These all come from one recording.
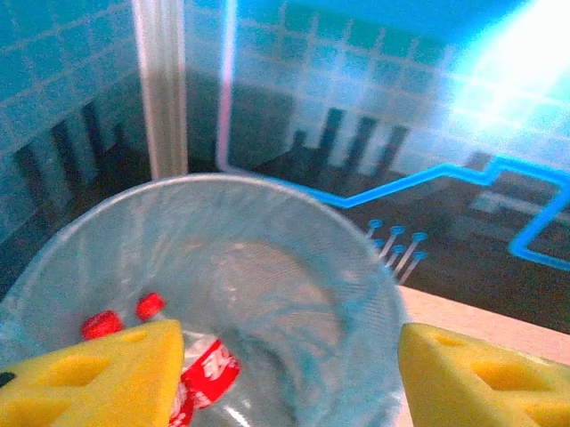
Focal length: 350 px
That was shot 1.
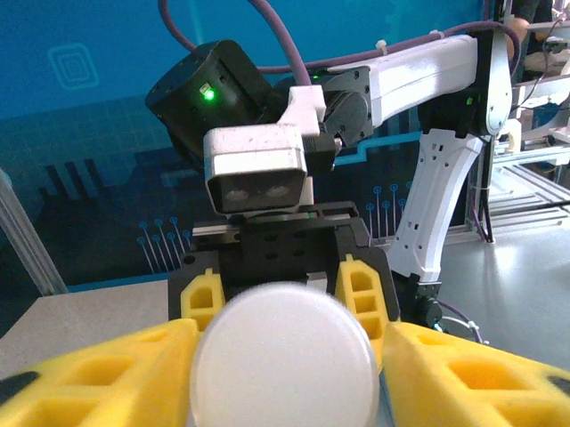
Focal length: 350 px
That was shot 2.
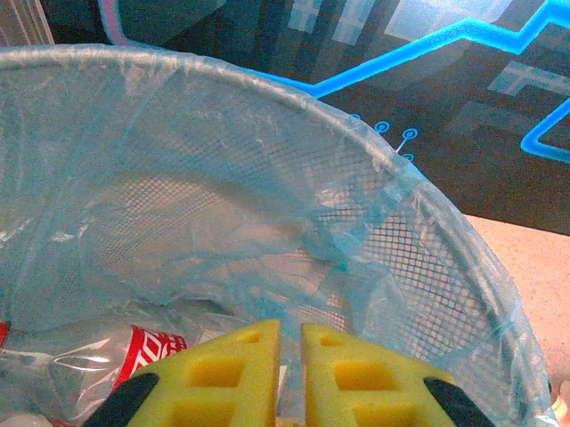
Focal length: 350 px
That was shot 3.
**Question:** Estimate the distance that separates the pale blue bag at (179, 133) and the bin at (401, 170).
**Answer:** 10.8 centimeters

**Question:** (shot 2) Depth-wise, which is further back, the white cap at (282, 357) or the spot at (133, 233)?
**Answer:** The spot at (133, 233)

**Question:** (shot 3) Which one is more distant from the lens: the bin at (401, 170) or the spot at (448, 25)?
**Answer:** The spot at (448, 25)

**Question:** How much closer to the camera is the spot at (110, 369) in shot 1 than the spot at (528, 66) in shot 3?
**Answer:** 26.7 centimeters

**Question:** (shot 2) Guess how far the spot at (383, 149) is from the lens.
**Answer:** 71.9 centimeters

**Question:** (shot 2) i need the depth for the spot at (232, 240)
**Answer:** 19.5 centimeters

